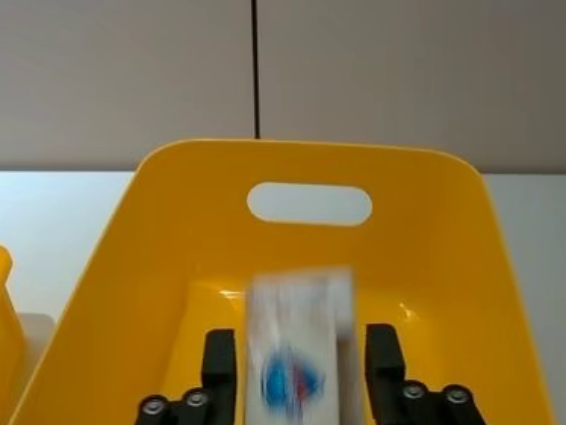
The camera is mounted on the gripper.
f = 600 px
Relative to the camera, the tub at [94, 354] sits at a depth of 28.0 cm.
Relative to the camera, the spot at [466, 71] sits at a depth of 49.0 cm.
Relative to the camera, the spot at [3, 377] sits at a depth of 34.5 cm.
Relative to the camera, the spot at [483, 359] sits at a depth of 30.5 cm.
